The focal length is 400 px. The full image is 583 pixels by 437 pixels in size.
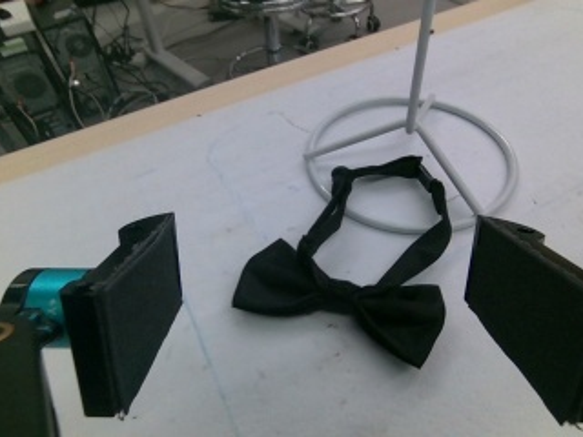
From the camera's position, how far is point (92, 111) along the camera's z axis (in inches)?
57.64

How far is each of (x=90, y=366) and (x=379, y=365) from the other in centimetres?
14.4

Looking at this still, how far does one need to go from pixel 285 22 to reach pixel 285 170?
1.73 metres

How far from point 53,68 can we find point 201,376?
1.43m

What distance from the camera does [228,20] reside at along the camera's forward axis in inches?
79.12

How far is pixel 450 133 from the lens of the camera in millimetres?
288

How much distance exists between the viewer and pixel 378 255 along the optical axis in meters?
0.22

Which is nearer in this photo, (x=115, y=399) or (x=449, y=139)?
(x=115, y=399)

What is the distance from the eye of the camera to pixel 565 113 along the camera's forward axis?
295mm

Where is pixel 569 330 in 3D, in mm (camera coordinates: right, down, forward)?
(49, 20, 70)

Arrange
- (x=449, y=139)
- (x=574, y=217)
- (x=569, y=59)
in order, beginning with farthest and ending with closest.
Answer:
(x=569, y=59)
(x=449, y=139)
(x=574, y=217)

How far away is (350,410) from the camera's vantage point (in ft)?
0.56

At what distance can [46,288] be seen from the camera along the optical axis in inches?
2.95

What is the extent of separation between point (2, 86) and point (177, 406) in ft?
4.39

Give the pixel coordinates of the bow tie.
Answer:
(345,299)

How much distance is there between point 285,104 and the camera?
326 mm

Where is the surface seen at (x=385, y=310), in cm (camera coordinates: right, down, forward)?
(4.4, 4.3, 18.5)

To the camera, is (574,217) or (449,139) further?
(449,139)
